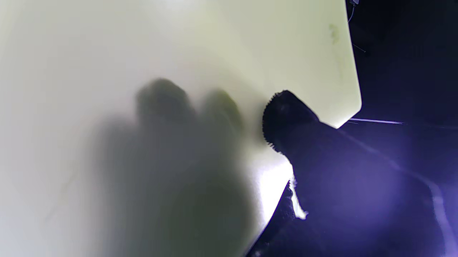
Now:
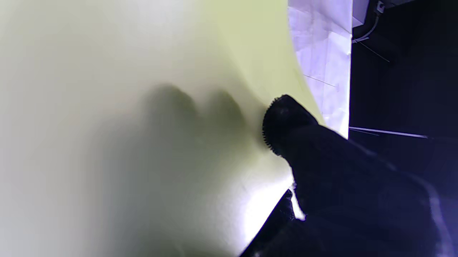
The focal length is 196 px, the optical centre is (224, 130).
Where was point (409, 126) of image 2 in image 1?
[385, 113]
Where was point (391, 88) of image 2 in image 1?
[368, 78]
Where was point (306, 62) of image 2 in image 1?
hidden
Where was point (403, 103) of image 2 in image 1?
[379, 92]
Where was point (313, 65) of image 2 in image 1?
hidden
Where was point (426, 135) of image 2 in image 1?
[401, 122]
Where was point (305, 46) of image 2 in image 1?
hidden
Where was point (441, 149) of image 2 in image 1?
[415, 134]
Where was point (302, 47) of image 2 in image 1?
hidden
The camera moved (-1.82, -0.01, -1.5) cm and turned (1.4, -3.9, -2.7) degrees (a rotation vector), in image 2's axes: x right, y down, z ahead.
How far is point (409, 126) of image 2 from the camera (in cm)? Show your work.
Match in image 1: (385, 113)
Lens distortion: small
Corrected for the turn = (385, 113) rotated by (-1.4, 3.9, 2.7) degrees = (409, 125)
Parallax in y = 125 - 126 = -1 px, too small to triangulate
Depth ≈ 170.8 cm
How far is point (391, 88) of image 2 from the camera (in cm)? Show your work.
Match in image 1: (368, 78)
Lens distortion: small
Corrected for the turn = (368, 78) rotated by (-1.4, 3.9, 2.7) degrees = (391, 88)
Parallax in x = 391 - 391 = 0 px, too small to triangulate
Depth ≈ 179.5 cm
